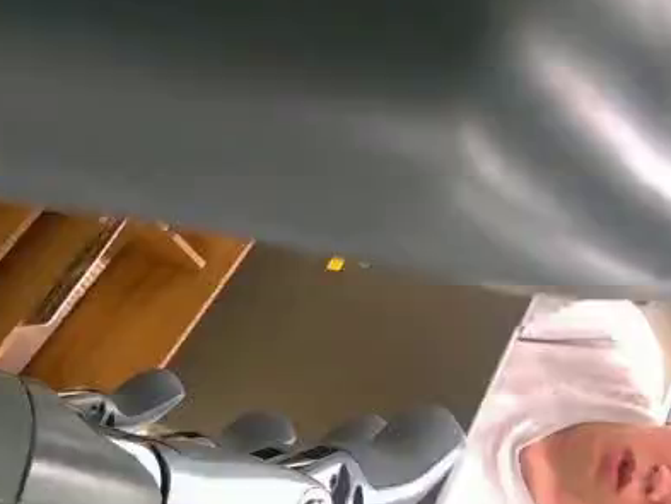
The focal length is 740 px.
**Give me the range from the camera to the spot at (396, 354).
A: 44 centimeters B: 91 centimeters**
A

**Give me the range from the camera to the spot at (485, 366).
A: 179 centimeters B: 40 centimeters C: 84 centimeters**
B

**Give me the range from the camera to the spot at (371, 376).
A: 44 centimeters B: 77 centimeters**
A

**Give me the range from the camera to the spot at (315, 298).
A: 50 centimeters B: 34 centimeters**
A

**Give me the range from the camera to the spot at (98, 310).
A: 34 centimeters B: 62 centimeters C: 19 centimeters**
A

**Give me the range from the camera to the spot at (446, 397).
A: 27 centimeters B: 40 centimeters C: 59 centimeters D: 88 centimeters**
B

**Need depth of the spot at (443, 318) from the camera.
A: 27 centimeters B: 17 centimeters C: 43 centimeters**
C

